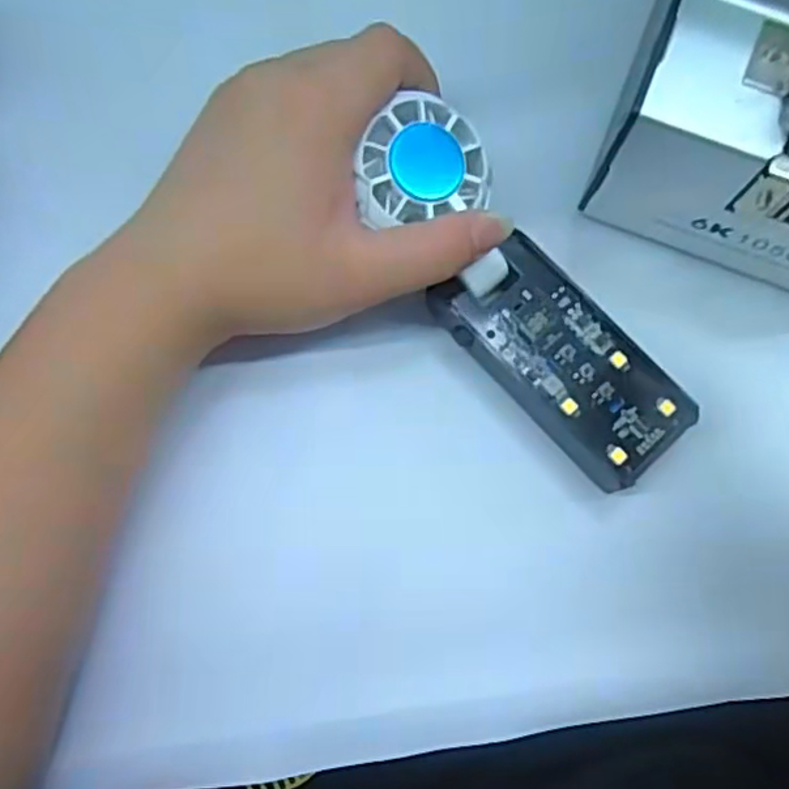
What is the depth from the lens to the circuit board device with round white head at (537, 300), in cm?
29.8
